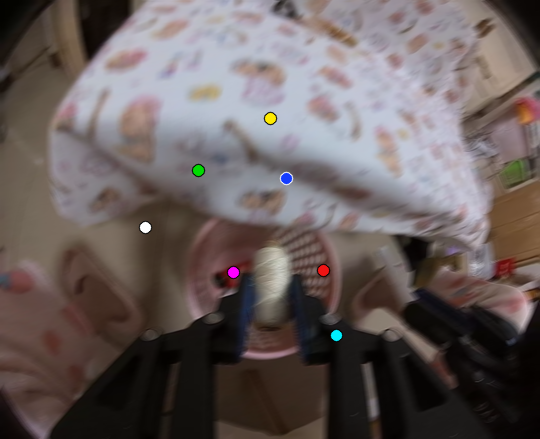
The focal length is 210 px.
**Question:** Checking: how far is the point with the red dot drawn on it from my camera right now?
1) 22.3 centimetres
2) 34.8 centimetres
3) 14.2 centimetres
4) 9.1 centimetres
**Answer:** 2

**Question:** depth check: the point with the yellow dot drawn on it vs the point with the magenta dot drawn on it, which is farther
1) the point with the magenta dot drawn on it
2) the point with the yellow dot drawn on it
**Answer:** 1

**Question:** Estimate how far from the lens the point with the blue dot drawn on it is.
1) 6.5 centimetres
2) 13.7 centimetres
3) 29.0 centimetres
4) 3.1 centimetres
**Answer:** 2

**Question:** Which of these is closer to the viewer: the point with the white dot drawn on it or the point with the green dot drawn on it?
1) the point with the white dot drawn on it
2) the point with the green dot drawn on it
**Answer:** 2

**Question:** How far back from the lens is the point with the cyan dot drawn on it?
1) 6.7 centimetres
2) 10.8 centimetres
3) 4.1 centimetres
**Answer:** 1

